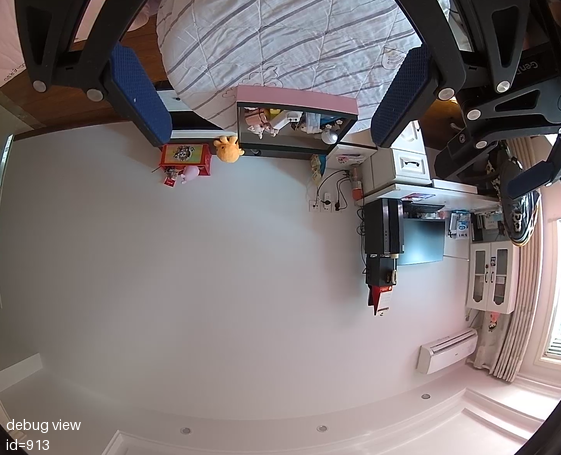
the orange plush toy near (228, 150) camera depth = 1.4 m
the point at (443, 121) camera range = 1.6 m
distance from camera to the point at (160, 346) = 1.5 m
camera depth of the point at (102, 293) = 1.5 m
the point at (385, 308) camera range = 1.5 m
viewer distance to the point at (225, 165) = 1.7 m
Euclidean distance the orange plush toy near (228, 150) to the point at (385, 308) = 1.5 m
